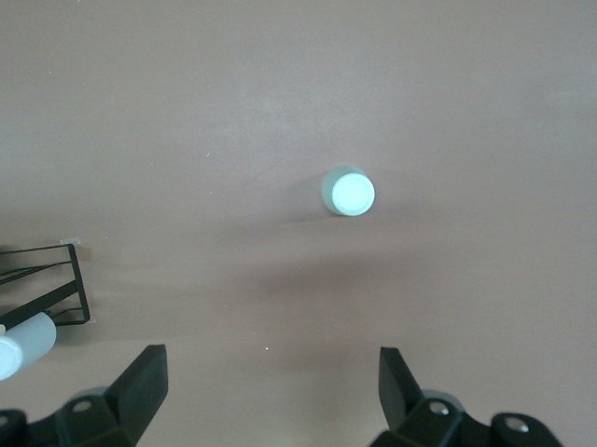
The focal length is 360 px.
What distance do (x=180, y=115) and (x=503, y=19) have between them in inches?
19.27

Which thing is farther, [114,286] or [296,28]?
[114,286]

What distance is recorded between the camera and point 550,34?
52.0cm

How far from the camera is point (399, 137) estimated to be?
54.2 cm

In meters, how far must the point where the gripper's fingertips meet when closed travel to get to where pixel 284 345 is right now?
0.456

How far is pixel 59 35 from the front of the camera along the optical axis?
51.3 cm

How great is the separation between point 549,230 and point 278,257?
434 millimetres

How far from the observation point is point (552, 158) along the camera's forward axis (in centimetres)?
55.1

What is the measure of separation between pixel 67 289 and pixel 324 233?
1.323ft

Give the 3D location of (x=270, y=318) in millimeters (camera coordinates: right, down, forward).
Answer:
(-50, 154, 589)

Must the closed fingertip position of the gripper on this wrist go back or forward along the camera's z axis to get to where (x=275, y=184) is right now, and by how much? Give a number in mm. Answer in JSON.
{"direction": "forward", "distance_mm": 389}

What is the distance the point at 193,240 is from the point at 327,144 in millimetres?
255

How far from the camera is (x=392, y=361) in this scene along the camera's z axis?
132 millimetres

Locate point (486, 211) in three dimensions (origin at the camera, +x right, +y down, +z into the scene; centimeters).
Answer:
(29.1, -2.1, 56.3)

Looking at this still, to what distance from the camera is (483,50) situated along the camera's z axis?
52.3cm

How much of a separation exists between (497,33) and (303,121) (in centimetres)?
30.8

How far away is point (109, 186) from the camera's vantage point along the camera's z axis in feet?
1.804

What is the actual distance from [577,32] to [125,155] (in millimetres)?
690

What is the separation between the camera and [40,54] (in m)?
0.517

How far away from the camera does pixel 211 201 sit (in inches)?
21.87

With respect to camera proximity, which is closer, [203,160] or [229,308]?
[203,160]

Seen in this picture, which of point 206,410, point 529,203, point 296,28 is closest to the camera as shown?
point 296,28

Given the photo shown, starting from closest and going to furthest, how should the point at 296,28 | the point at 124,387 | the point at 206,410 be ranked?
1. the point at 124,387
2. the point at 296,28
3. the point at 206,410

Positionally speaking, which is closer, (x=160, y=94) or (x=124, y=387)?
(x=124, y=387)

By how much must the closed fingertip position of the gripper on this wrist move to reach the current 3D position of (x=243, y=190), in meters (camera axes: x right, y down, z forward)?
(-0.076, -0.113, 0.390)

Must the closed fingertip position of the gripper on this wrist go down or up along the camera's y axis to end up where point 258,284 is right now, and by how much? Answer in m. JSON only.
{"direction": "down", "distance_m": 0.036}

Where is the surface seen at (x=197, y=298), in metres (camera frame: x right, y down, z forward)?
(-0.167, 0.119, 0.582)
